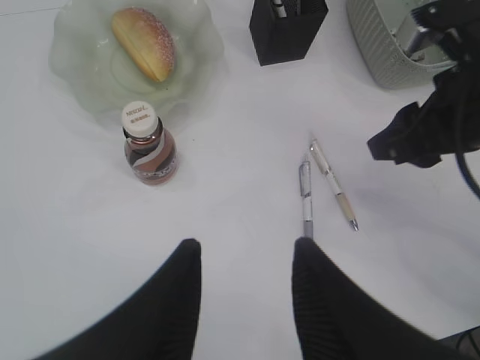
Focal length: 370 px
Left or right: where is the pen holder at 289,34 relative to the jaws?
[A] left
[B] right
[B]
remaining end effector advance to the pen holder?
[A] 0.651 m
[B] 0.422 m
[B]
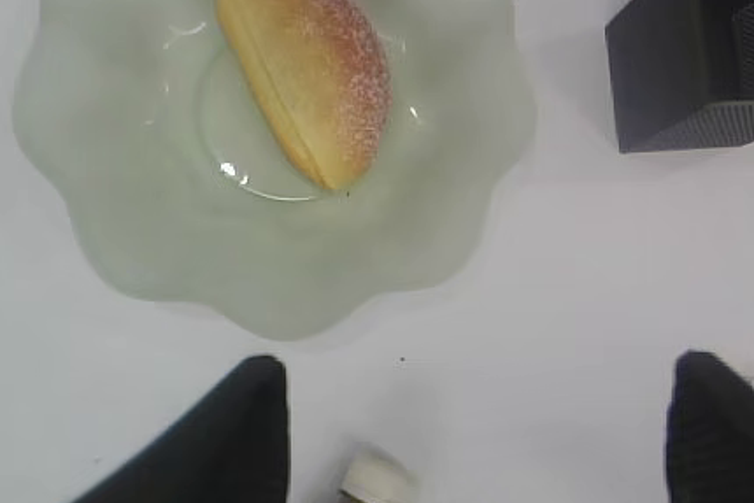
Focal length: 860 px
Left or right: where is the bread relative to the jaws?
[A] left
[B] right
[A]
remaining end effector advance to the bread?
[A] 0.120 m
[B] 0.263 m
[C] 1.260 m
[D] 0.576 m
[B]
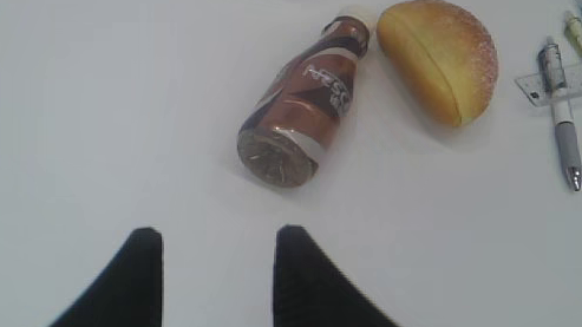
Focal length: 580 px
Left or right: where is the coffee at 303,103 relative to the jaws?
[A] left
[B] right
[B]
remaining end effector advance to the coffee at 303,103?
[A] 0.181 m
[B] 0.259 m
[B]
